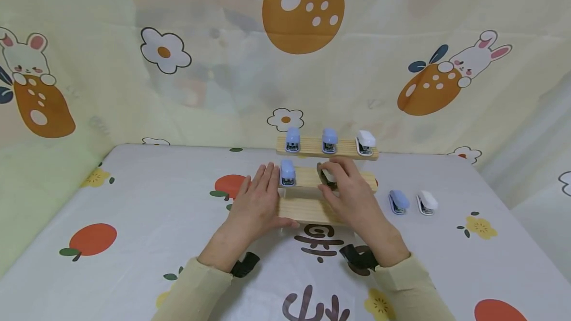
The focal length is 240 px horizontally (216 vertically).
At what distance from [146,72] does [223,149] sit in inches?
10.84

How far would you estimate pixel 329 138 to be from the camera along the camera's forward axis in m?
0.440

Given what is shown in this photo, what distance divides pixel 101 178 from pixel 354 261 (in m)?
0.601

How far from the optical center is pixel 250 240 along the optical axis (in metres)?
0.352

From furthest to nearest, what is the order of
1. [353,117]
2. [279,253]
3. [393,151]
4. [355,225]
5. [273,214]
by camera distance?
[393,151]
[353,117]
[279,253]
[273,214]
[355,225]

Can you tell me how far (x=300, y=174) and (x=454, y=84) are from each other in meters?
0.395

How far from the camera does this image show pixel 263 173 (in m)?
0.463

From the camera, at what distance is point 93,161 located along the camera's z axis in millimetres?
577

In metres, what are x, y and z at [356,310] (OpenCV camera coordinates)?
(0.115, 0.270, 0.379)

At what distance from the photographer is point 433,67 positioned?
0.493m

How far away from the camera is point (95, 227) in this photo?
1.553ft

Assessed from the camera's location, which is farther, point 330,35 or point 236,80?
point 236,80

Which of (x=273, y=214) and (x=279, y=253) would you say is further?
(x=279, y=253)

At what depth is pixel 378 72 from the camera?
479 mm

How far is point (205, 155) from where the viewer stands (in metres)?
0.652

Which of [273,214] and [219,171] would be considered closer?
[273,214]

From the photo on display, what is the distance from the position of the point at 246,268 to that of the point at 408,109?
52.2cm

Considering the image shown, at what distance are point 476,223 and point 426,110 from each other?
0.985 feet

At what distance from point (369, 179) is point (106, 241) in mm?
522

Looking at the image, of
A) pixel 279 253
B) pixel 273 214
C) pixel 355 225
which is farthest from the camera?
pixel 279 253

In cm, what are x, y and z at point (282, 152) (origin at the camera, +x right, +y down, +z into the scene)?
(-0.5, -1.6, 46.2)

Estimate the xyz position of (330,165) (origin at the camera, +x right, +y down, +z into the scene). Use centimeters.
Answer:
(7.7, 0.9, 40.8)

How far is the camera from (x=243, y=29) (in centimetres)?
41.0
